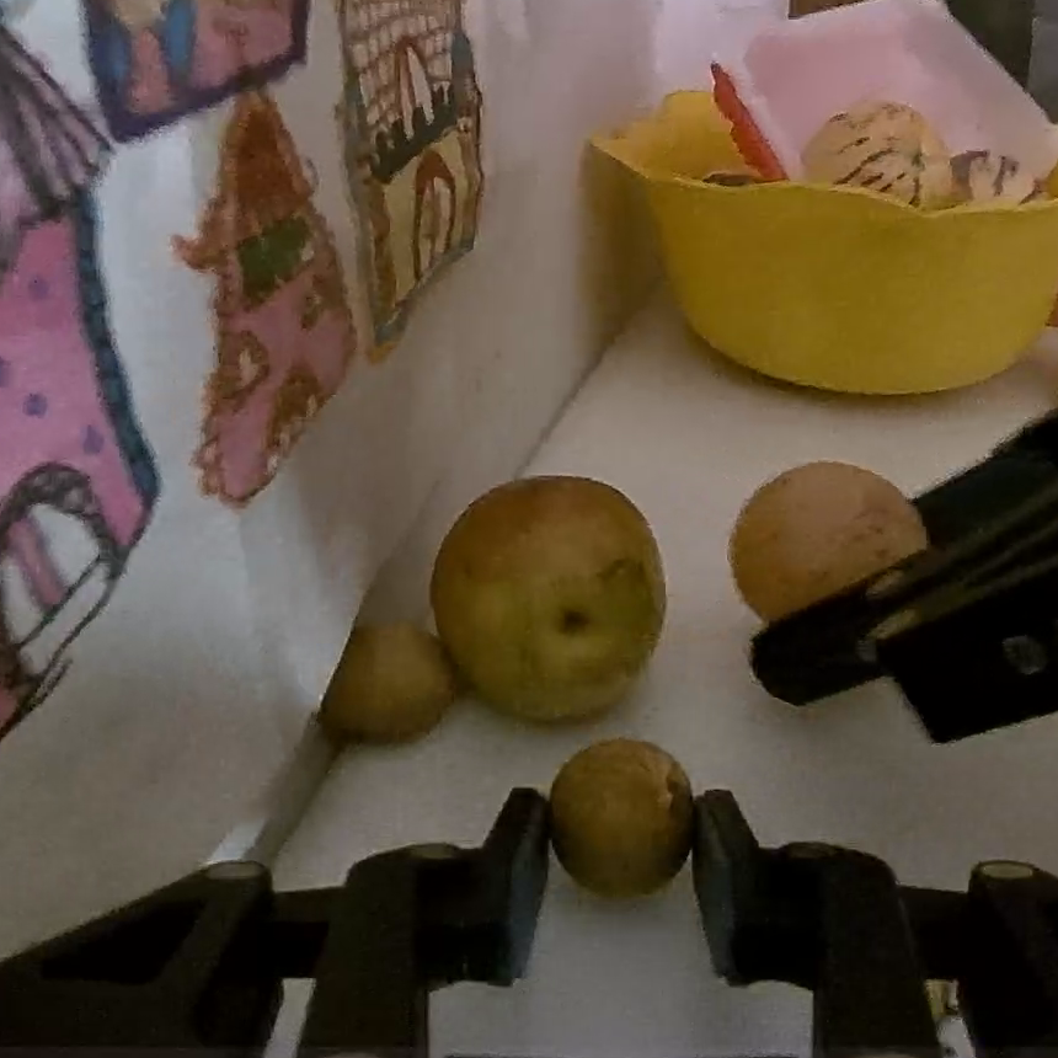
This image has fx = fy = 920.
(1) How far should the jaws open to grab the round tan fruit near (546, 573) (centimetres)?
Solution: 4.8 centimetres
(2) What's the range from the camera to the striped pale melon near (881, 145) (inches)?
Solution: 10.4 inches
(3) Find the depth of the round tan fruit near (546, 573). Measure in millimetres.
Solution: 179 millimetres
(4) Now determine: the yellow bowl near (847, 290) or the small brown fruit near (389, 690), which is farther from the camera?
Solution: the yellow bowl
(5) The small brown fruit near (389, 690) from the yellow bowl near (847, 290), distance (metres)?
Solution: 0.211 metres
